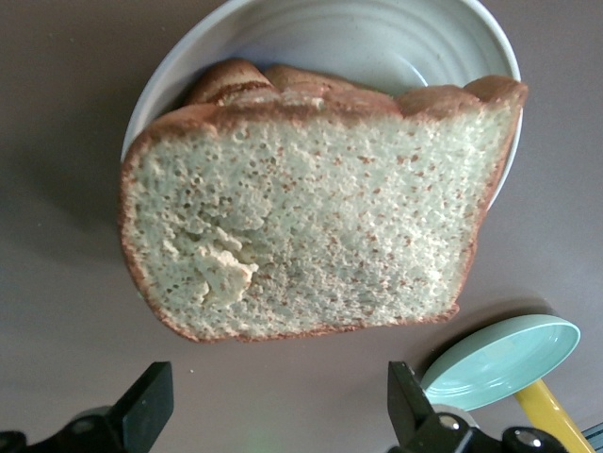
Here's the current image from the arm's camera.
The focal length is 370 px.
**does the blue plate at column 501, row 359 fall within 80 cm of gripper tips
Yes or no?**
Yes

**Give the lateral move that would center the gripper on the bread slice at column 306, row 212. Answer in centimetres. No need to be exact.**
1 to the right

